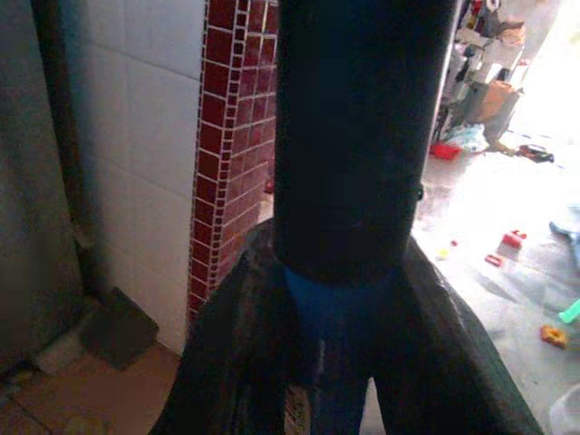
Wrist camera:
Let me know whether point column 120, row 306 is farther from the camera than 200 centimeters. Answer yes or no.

No.

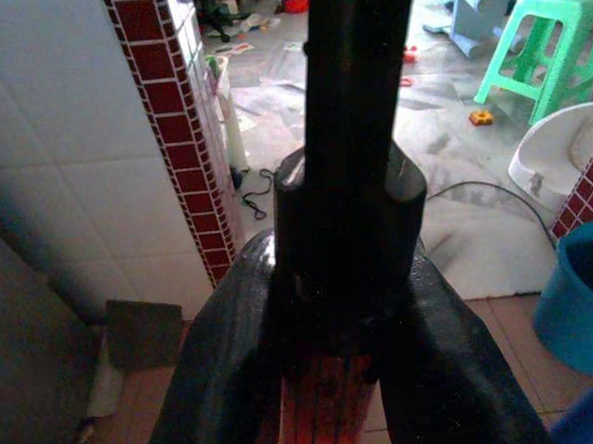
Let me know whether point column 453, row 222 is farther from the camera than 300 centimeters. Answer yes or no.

No.

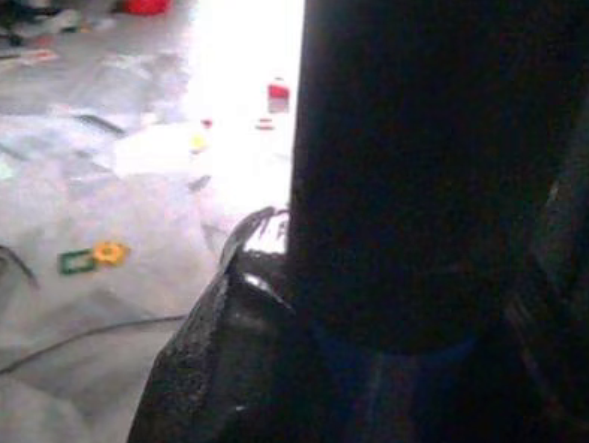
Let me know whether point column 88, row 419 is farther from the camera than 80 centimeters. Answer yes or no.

Yes.

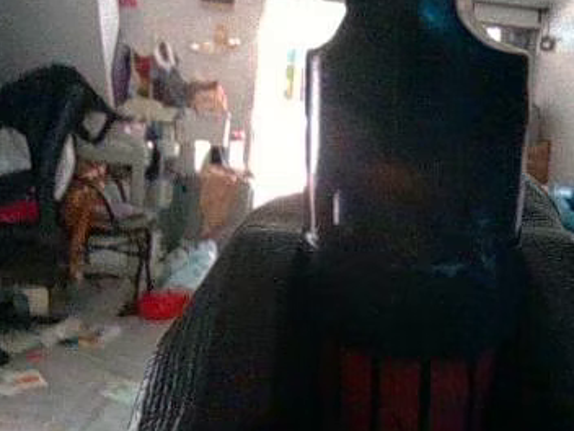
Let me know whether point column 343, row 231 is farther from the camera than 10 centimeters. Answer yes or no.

No.

